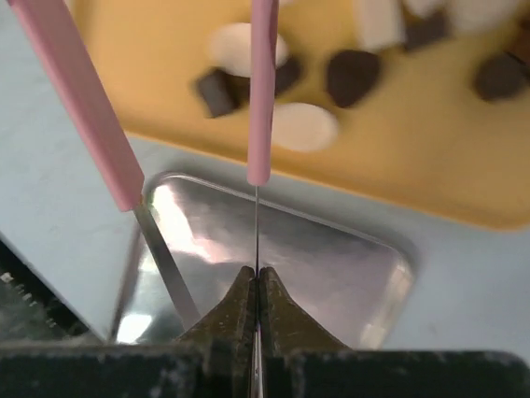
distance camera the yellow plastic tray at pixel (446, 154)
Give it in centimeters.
24.7 centimeters
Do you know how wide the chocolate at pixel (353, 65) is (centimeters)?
2.8 centimeters
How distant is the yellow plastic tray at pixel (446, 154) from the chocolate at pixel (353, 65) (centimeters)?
8.4 centimeters
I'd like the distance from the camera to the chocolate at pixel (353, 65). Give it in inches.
8.5 inches
